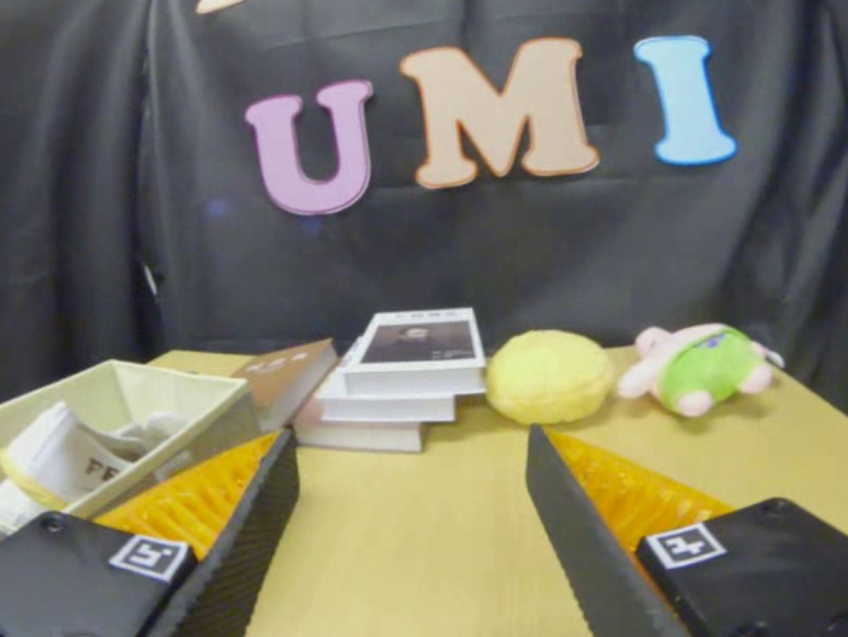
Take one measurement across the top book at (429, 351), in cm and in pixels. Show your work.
Real size ≈ 17.5 cm
Edges: (348, 354), (482, 350)
Size in the image = √((482 - 348)² + (354 - 350)²) = 134 px
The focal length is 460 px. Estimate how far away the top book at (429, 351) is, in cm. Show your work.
Distance from the camera = focal length × real size / size in the image = 460 × 17.5 / 134 = 60.1 cm
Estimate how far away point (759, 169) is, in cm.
73.7
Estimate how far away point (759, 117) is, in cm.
72.7
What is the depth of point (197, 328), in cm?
113.1
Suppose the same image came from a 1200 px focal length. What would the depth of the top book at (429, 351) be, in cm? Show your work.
Distance from the camera = focal length × real size / size in the image = 1200 × 17.5 / 134 = 156.7 cm
